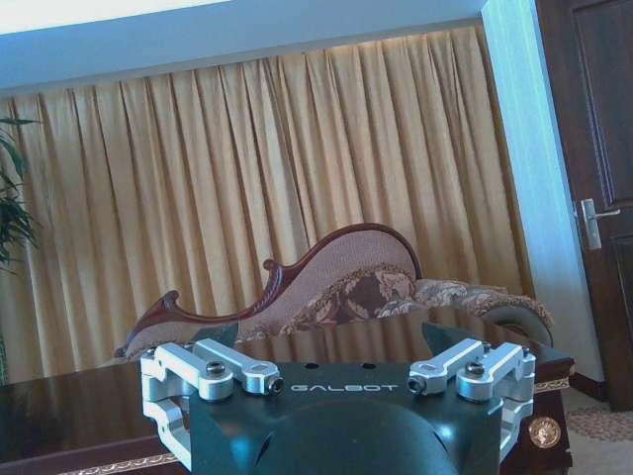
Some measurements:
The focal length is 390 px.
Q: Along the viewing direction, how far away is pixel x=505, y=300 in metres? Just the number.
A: 1.27
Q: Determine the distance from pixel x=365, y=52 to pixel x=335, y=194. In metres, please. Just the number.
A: 1.02
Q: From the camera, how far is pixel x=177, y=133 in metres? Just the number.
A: 2.63
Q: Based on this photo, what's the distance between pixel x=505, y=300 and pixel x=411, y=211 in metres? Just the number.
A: 1.48
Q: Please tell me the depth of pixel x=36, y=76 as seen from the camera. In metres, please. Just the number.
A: 2.30
